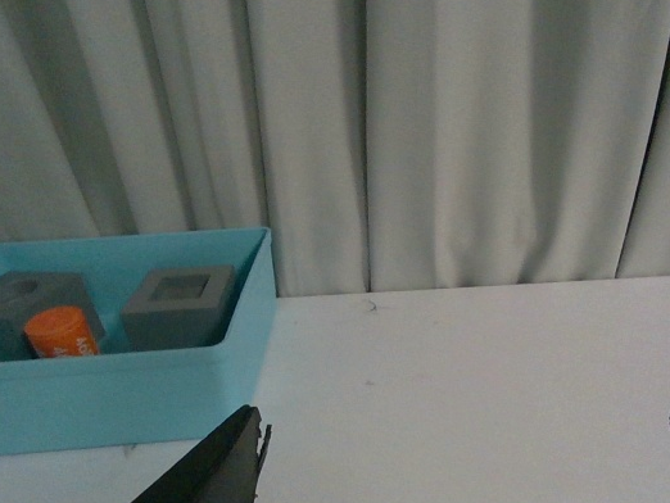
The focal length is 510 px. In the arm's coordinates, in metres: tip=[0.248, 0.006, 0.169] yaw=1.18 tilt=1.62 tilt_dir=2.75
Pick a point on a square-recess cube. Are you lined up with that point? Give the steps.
Square-recess cube: at (180, 308)
Where the gripper would land, going straight down: below the image
Error right in the image ≈ -0.225 m
Error up in the image ≈ 0.334 m
Image right, in the arm's axes = (cos(yaw), sin(yaw)) = (cos(1.18), sin(1.18)) = (0.381, 0.925)
Image up, in the arm's axes = (-sin(yaw), cos(yaw)) = (-0.925, 0.381)
Move = error right × image right + error up × image up = -0.225 × (0.381, 0.925) + 0.334 × (-0.925, 0.381) = (-0.395, -0.081) m
Goal = tip + move = (0.248, 0.006) + (-0.395, -0.081) = (-0.147, -0.075) m
Distance to move = √((-0.395)² + (-0.081)²) = 0.403 m
Lined up (within 0.02 m)? 0.403 ≥ 0.02, so no
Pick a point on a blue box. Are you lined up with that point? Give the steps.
Blue box: at (80, 413)
Where the gripper would land, going straight down: below the image
Error right in the image ≈ -0.284 m
Error up in the image ≈ 0.244 m
Image right, in the arm's axes = (cos(yaw), sin(yaw)) = (cos(1.18), sin(1.18)) = (0.381, 0.925)
Image up, in the arm's axes = (-sin(yaw), cos(yaw)) = (-0.925, 0.381)
Move = error right × image right + error up × image up = -0.284 × (0.381, 0.925) + 0.244 × (-0.925, 0.381) = (-0.334, -0.170) m
Goal = tip + move = (0.248, 0.006) + (-0.334, -0.170) = (-0.086, -0.164) m
Distance to move = √((-0.334)² + (-0.170)²) = 0.375 m
Lined up (within 0.02 m)? 0.375 ≥ 0.02, so no
